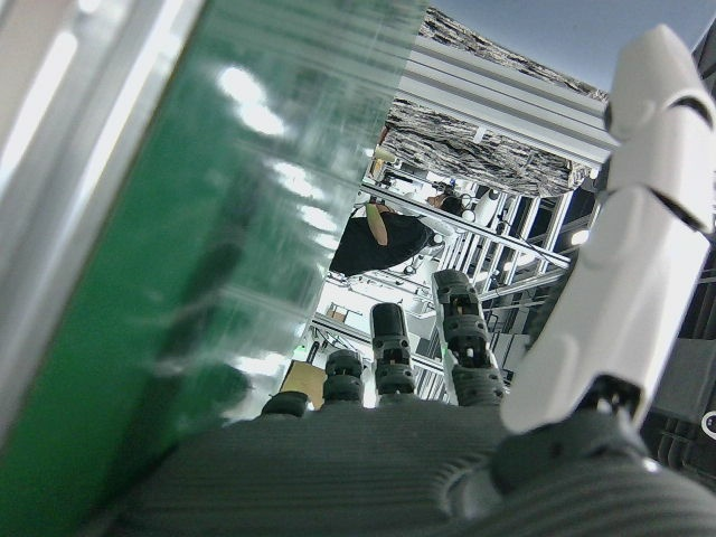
Q1. Roughly how much farther back than the surface at (640, 506) is the surface at (630, 186) (centimeters)? A rough figure will do.
A1. 2 centimeters

Q2. If I'm looking through this camera, how far away is the surface at (600, 284) (centimeters)? A rough figure will do.
A2. 10 centimeters

Q3. Distance from the surface at (676, 254) to the surface at (247, 506) (centimeters)? A rough figure will do.
A3. 10 centimeters

Q4. Along the viewing direction, how far away is the surface at (373, 487) (centimeters)? A rough figure will do.
A4. 11 centimeters

Q5. I want to know how far the surface at (525, 449) is from the surface at (373, 487). Use centimeters. A rough figure will do.
A5. 3 centimeters

